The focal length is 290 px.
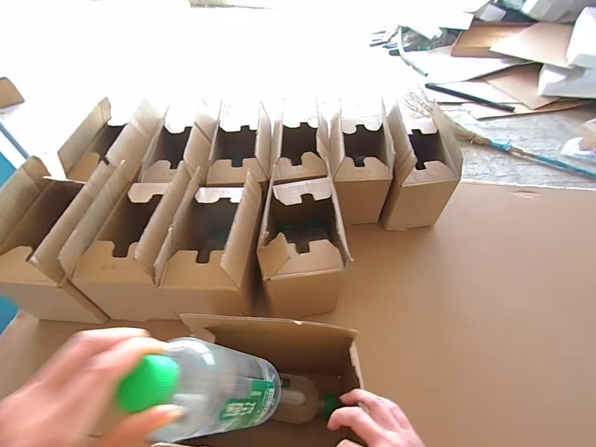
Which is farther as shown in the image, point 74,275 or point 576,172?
point 576,172

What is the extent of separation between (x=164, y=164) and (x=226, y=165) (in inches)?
5.27

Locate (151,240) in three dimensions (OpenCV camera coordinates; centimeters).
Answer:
(-22.2, 2.5, 44.2)

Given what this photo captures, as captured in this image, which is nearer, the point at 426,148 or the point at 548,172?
the point at 426,148

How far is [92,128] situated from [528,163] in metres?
2.527

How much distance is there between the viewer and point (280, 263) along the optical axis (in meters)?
0.455

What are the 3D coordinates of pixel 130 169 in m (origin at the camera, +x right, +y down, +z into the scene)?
(-0.341, -0.109, 0.595)

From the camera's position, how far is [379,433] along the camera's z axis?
0.270 m

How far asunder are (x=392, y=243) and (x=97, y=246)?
632mm

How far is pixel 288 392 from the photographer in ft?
1.475

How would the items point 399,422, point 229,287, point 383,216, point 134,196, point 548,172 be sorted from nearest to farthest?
point 399,422
point 229,287
point 134,196
point 383,216
point 548,172

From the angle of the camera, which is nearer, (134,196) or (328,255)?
(328,255)

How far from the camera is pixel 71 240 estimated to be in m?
0.435

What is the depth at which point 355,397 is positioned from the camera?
32.0 centimetres

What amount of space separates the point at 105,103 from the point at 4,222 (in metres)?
0.334

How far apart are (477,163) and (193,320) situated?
232.4 centimetres

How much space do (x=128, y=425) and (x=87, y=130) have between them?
2.180 ft

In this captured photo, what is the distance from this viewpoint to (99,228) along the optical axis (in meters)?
0.512

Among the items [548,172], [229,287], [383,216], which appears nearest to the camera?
[229,287]

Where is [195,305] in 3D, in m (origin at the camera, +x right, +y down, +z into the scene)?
(-0.185, 0.148, 0.528)

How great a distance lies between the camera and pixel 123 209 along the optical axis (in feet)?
1.832

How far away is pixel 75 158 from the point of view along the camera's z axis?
0.604 meters

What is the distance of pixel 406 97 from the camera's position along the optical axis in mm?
2418
